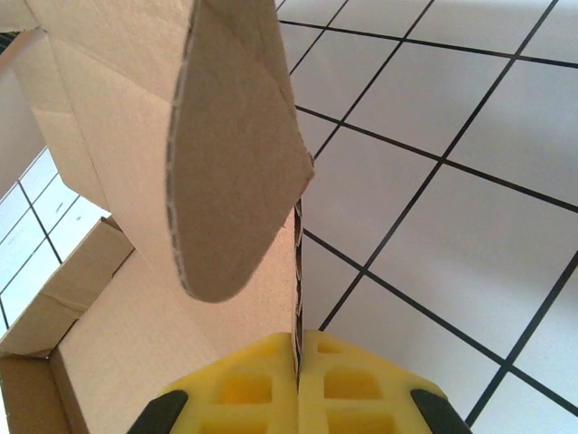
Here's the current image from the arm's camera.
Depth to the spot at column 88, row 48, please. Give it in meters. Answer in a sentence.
Seen from the camera, the spot at column 88, row 48 lies at a depth of 0.191 m.

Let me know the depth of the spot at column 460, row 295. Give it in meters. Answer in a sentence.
The range from the camera to the spot at column 460, row 295 is 0.219 m.

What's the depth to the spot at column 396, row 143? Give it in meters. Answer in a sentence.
From the viewpoint of this photo, the spot at column 396, row 143 is 0.286 m away.

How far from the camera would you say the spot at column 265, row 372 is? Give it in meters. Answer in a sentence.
From where the picture was taken, the spot at column 265, row 372 is about 0.070 m away.

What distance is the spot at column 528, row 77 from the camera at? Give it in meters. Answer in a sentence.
In camera coordinates, the spot at column 528, row 77 has a depth of 0.257 m.

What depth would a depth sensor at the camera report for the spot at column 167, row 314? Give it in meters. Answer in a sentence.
From the viewpoint of this photo, the spot at column 167, row 314 is 0.312 m away.

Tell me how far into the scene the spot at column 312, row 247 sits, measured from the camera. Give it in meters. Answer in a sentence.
In this image, the depth of the spot at column 312, row 247 is roughly 0.282 m.

